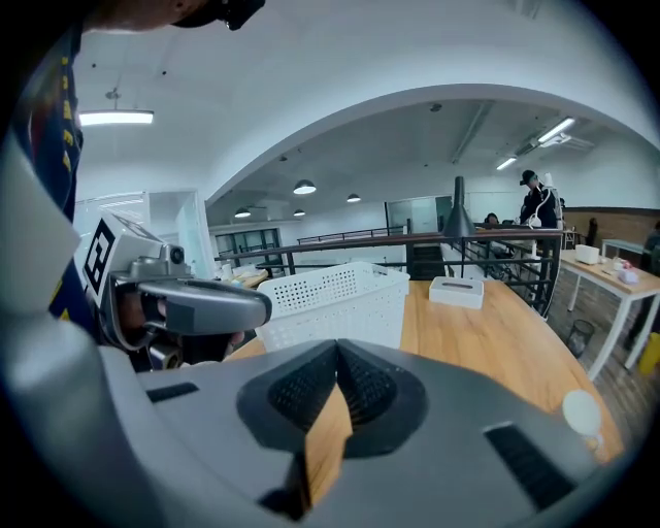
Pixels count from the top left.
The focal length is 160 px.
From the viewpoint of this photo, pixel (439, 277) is 63.5 cm away.
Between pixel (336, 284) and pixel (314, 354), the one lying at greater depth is pixel (336, 284).
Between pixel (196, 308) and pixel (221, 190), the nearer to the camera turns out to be pixel (196, 308).
